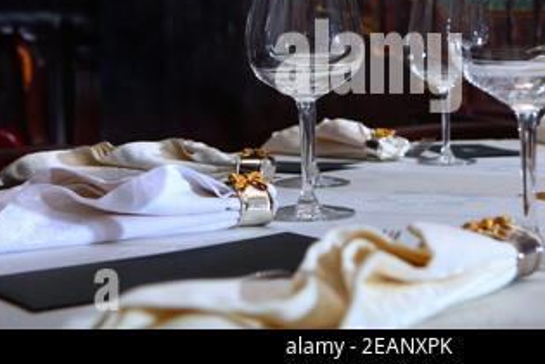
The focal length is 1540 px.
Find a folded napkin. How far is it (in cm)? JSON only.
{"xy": [339, 283], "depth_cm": 82.8}
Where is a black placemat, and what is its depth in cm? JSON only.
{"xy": [474, 151], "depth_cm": 162.6}
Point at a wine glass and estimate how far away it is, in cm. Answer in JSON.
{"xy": [528, 11], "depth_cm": 97.0}
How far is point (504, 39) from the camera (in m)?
0.979
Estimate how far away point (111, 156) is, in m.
1.303
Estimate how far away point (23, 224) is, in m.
1.047
